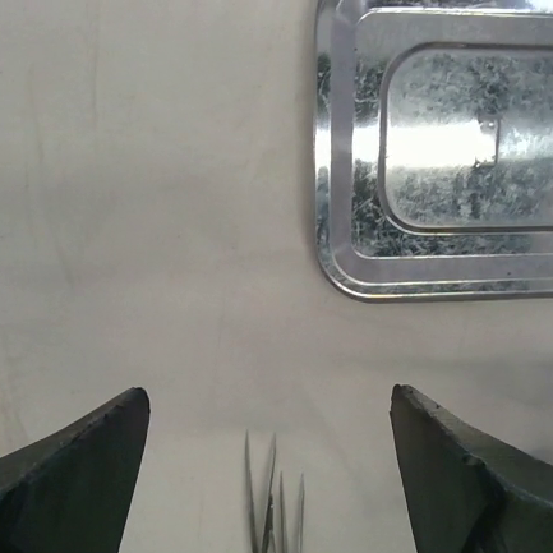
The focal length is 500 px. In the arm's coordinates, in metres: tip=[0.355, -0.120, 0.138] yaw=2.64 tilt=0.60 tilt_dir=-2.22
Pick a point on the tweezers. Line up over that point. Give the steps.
Tweezers: pixel (271, 524)
Where the gripper would land: (256, 299)
Gap right in the image ~ 0.007 m
Gap up in the image ~ -0.142 m
Image right, in the arm's axes = (cos(yaw), sin(yaw)) = (cos(2.64), sin(2.64)) = (-0.877, 0.481)
Image up, in the arm's axes = (-sin(yaw), cos(yaw)) = (-0.481, -0.877)
Move = gap right * image right + gap up * image up = 0.007 * (-0.877, 0.481) + (-0.142) * (-0.481, -0.877) = (0.062, 0.128) m
New position = tip + move = (0.355, -0.120) + (0.062, 0.128) = (0.417, 0.008) m
Distance to move = sqrt(0.062**2 + 0.128**2) = 0.142 m
Already lined up (within 0.02 m)? 0.142 >= 0.02, so no
